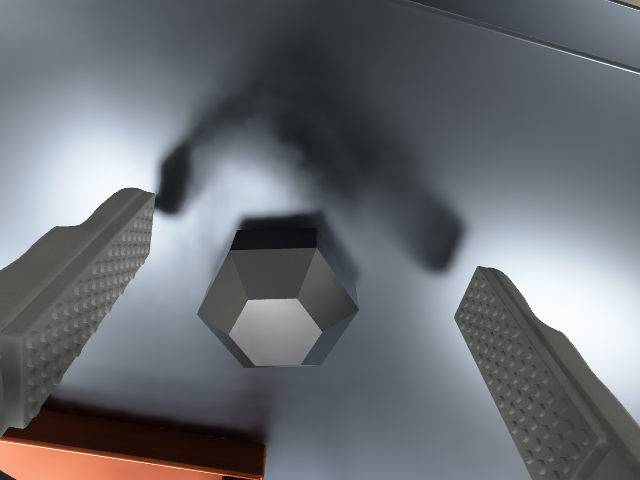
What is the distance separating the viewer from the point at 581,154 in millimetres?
148

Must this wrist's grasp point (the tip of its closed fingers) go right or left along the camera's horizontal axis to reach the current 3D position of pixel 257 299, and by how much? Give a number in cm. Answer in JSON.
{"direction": "left", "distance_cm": 1.8}

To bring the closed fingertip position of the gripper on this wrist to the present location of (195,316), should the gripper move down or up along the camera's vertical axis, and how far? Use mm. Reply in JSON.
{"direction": "down", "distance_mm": 23}

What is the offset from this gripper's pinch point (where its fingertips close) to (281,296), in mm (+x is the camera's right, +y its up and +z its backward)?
(-10, -11, 9)

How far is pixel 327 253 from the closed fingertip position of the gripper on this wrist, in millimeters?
8

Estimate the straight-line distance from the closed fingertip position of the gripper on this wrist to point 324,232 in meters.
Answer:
0.016

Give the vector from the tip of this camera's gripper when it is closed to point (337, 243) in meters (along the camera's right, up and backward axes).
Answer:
(0.008, 0.005, -0.014)

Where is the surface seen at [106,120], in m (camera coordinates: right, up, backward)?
(-0.067, 0.038, -0.141)

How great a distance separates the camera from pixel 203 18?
0.423 feet

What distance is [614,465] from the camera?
0.085m

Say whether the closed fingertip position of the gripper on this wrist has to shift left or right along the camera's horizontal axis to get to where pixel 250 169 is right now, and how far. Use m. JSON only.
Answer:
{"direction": "left", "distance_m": 0.022}

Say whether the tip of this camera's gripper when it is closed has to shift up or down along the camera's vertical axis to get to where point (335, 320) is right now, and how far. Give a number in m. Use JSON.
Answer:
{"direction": "down", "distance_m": 0.020}

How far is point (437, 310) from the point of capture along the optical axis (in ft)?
0.570

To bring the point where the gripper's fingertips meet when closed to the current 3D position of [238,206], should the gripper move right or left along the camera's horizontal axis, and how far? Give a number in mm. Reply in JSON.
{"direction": "left", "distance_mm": 27}

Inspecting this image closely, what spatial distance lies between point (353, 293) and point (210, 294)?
0.162 feet

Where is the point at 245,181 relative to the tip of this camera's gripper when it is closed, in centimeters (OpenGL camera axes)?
(-2.4, 2.6, -0.4)

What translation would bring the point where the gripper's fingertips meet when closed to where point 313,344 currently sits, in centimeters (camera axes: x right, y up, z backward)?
(-0.1, -2.7, 0.1)

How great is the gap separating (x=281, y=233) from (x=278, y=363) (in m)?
0.044

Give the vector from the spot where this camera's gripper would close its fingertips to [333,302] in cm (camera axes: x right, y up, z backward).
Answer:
(0.6, -1.4, 0.0)

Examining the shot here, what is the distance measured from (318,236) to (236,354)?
0.165 ft
